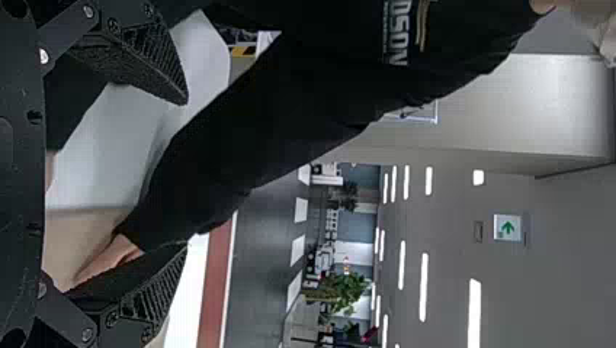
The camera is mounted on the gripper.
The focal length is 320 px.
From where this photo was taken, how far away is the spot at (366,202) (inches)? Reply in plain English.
Seen from the camera, the spot at (366,202) lies at a depth of 432.0 in.
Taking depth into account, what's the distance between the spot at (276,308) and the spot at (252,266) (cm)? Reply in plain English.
The spot at (276,308) and the spot at (252,266) are 201.4 cm apart.
